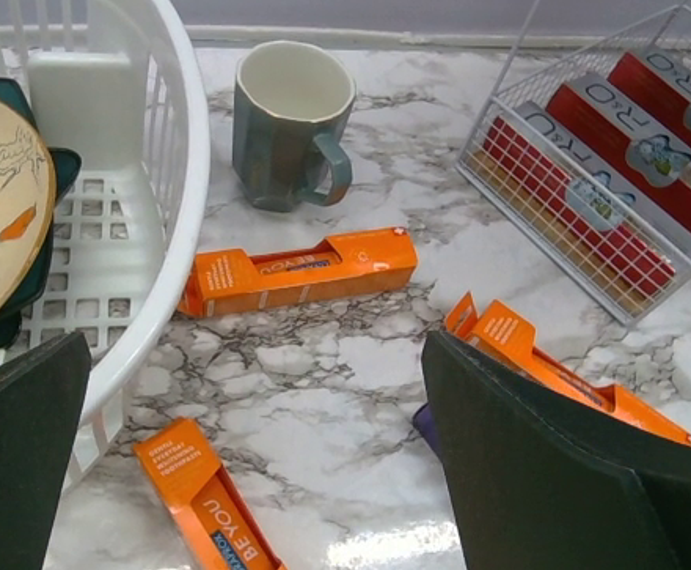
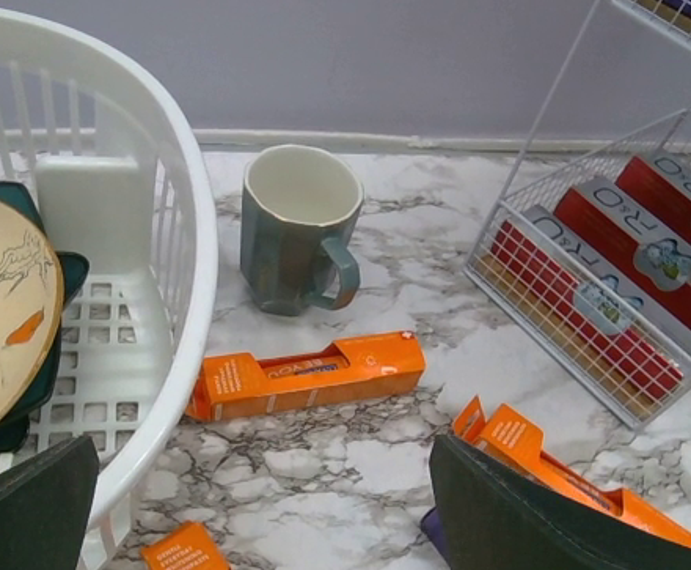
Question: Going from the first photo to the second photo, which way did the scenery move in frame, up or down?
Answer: down

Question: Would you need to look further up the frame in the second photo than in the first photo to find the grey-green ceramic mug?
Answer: no

